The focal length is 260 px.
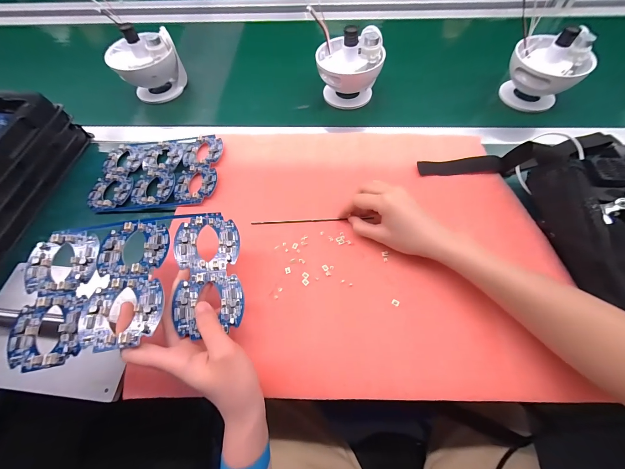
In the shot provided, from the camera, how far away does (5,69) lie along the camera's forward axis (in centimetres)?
116.8

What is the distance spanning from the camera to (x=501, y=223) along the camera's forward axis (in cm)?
35.9

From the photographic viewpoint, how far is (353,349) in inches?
11.75

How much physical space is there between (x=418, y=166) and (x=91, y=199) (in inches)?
19.89

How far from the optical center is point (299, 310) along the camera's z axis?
31.6cm

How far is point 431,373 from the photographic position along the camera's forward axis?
28.4cm

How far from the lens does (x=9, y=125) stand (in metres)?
0.385

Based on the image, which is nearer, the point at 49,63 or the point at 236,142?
the point at 236,142

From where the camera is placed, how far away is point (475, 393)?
273 millimetres

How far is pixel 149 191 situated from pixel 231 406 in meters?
0.329

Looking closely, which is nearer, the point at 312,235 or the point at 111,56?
the point at 312,235

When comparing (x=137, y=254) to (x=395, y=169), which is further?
(x=395, y=169)

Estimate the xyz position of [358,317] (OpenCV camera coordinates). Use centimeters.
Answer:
(5.5, 9.7, 31.1)

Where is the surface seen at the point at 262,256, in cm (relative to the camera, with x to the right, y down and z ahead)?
(-6.5, 2.9, 34.3)

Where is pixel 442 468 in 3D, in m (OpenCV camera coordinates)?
(0.205, 0.367, 0.416)

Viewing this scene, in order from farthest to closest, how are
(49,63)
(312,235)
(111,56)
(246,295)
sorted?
1. (49,63)
2. (111,56)
3. (312,235)
4. (246,295)

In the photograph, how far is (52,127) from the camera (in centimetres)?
41.4

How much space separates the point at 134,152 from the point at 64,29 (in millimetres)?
1545

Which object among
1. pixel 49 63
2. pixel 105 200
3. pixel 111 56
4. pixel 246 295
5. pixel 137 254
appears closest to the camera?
pixel 137 254

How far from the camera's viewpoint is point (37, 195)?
40.6 cm

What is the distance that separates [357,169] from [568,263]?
0.294m

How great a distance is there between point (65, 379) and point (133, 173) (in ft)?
0.969

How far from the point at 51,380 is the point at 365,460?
0.574 meters
